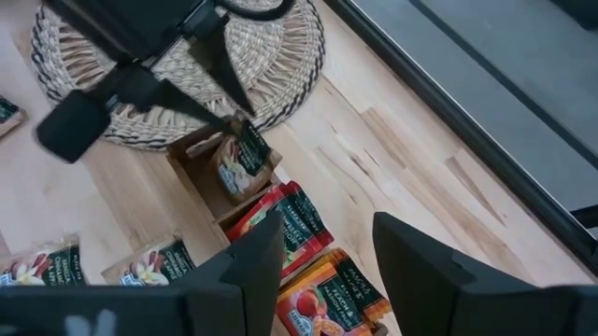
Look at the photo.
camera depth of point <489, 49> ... 177.2 centimeters
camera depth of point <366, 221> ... 34.5 centimeters
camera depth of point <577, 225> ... 36.6 centimeters
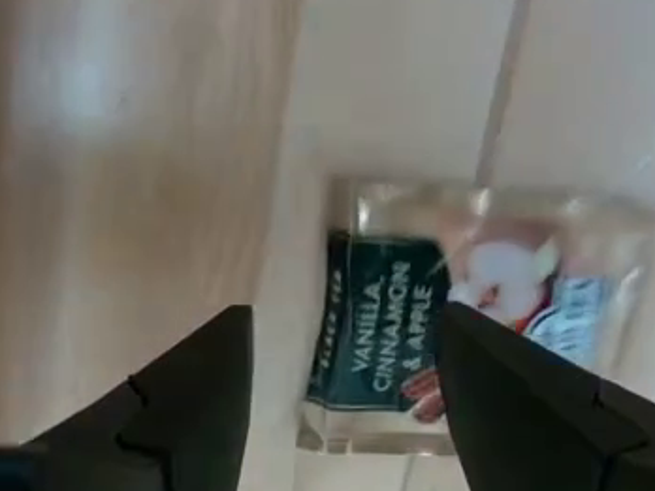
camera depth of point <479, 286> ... 14.3 centimeters
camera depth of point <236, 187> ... 13.3 centimeters
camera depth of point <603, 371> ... 15.9 centimeters
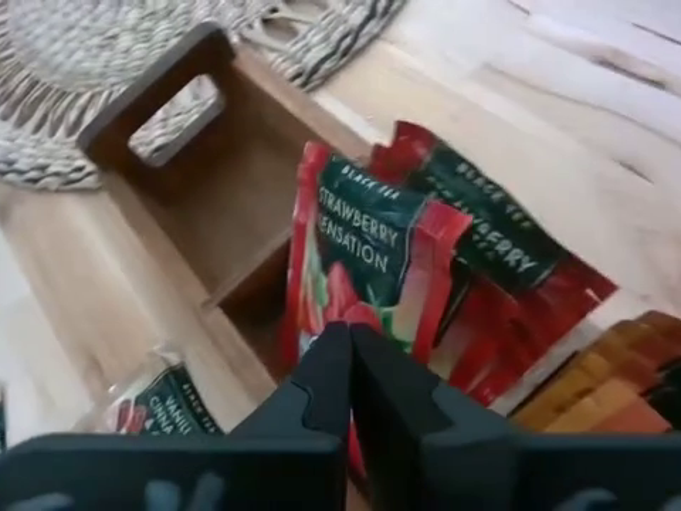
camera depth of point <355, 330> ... 10.2 centimeters
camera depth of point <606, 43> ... 20.0 centimeters
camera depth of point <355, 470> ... 11.4 centimeters
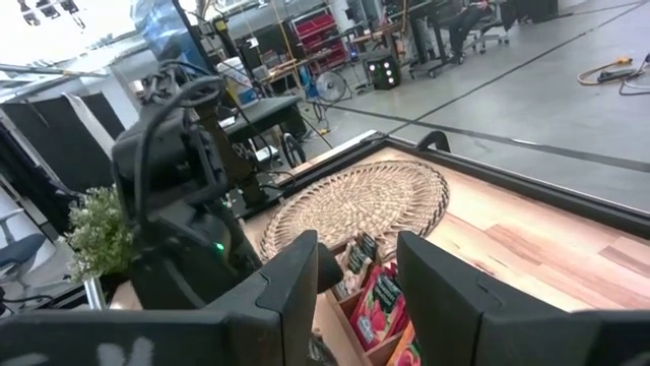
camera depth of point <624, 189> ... 157.6 centimeters
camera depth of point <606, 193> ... 159.8 centimeters
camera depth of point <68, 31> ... 428.6 centimeters
